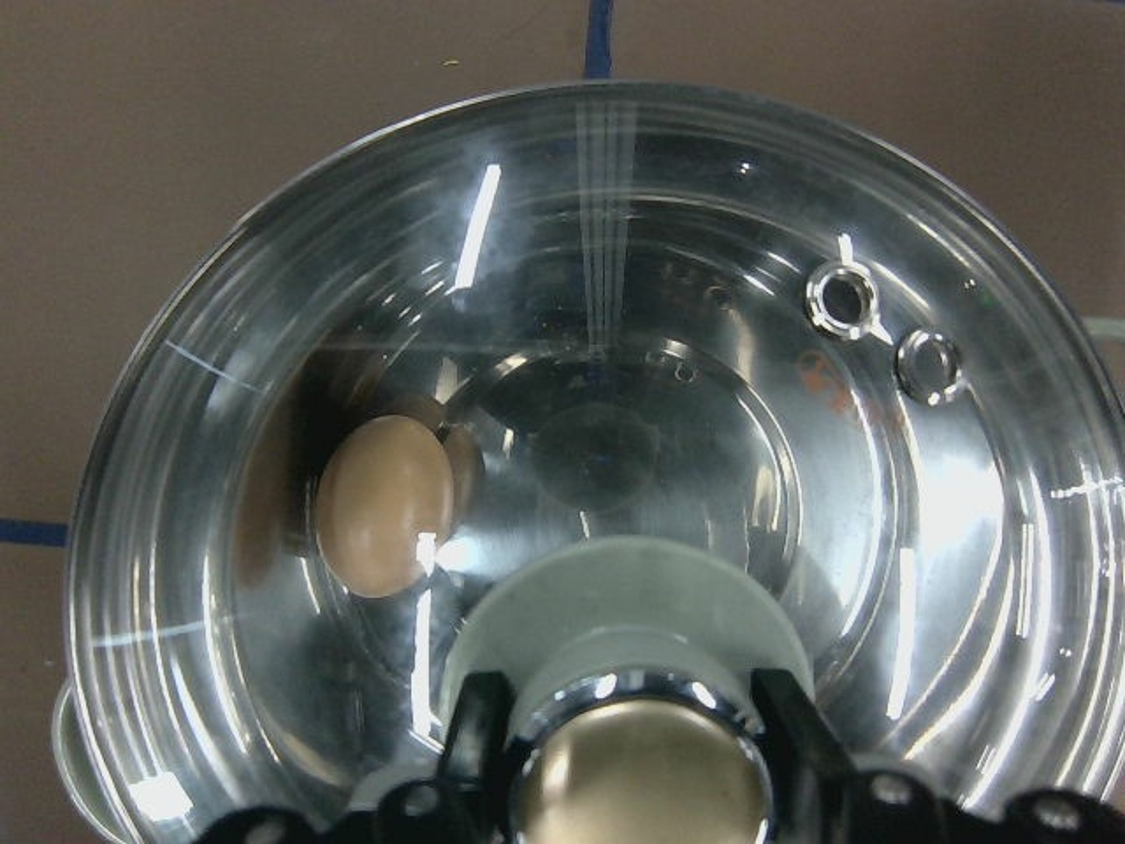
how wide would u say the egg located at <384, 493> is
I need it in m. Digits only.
0.049

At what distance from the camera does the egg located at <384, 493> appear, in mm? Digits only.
245

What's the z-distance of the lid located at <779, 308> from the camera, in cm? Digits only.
23.4

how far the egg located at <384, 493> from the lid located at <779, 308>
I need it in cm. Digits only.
12.8

